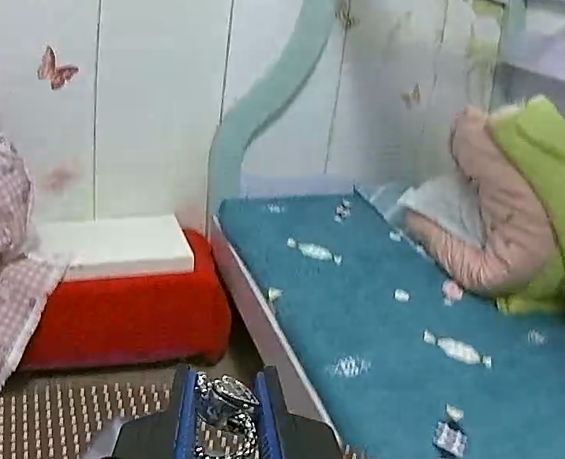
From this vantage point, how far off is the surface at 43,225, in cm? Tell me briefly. Its depth is about 142 cm.
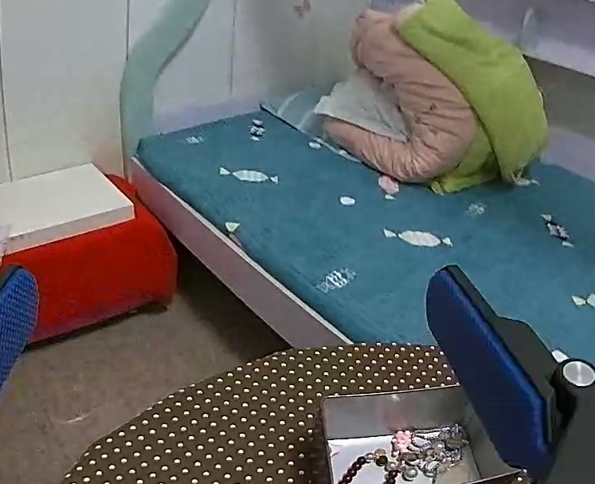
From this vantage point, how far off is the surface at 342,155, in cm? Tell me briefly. Its depth is about 156 cm.
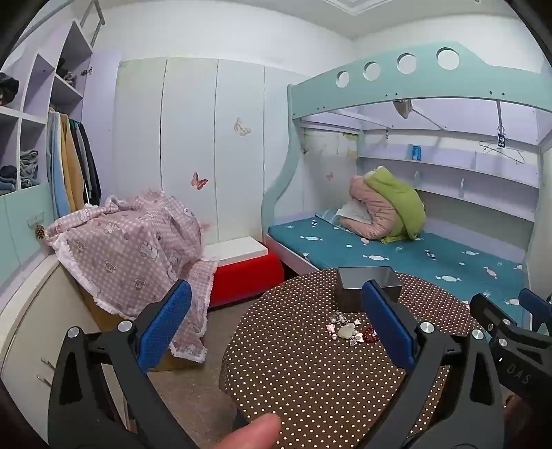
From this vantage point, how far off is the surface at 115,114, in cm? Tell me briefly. Its depth is about 98 cm.
